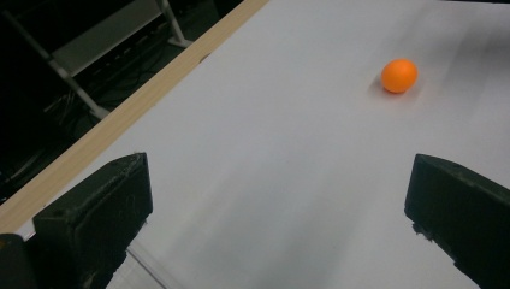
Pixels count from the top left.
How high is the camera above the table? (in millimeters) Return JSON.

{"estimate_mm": 254}

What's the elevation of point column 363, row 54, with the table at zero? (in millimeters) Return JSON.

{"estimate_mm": 0}

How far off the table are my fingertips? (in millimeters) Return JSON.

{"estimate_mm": 161}

